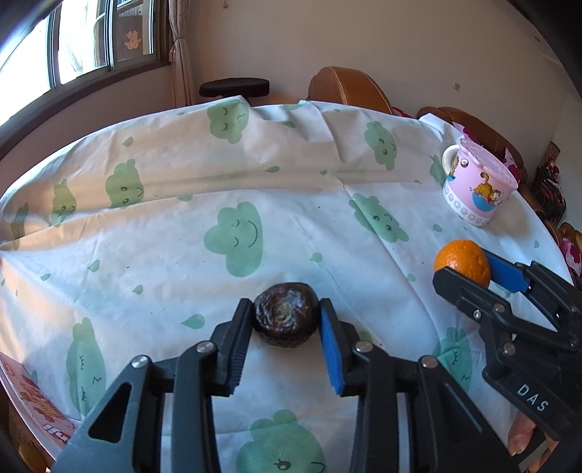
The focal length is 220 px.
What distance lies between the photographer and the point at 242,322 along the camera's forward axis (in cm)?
9.4

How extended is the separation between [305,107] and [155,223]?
204mm

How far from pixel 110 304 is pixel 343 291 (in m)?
0.159

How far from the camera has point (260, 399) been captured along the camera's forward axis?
0.311 ft

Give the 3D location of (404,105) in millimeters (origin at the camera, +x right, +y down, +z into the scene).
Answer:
(1272, -1525, 1751)

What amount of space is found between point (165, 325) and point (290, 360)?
7.6 centimetres

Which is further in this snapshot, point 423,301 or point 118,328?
point 423,301

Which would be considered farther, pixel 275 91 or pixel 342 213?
pixel 275 91

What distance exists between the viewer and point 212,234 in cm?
16.1

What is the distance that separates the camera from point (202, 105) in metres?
0.198

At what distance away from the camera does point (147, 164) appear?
0.173 metres

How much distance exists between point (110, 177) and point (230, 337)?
0.664 ft

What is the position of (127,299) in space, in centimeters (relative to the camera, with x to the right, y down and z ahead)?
(-10.5, 3.4, 12.0)

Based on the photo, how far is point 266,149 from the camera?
0.196 metres

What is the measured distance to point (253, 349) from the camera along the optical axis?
11.3cm

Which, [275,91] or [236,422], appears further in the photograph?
[275,91]

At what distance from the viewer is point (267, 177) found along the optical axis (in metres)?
0.202
